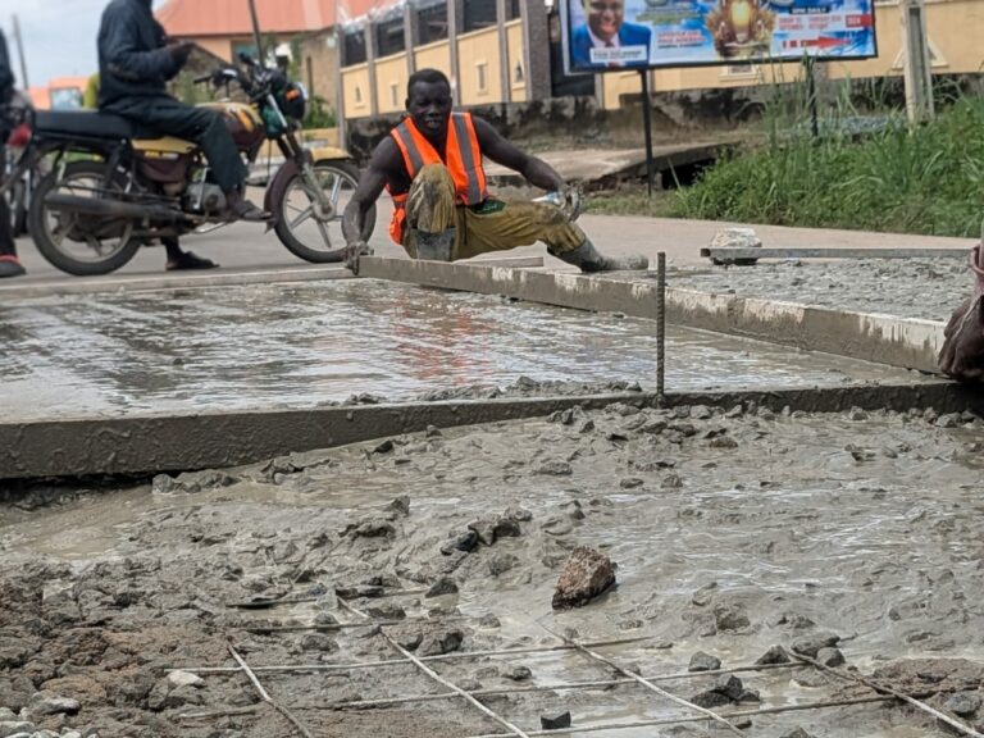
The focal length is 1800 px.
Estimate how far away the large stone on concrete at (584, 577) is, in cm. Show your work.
Edges: (557, 579), (616, 579)
Actual span ~ 10.8 cm
Span in pixels = 616 - 557 = 59 px
Distance = focal length * actual span / span in pixels = 1800 * 10.8 / 59 = 329.5 cm
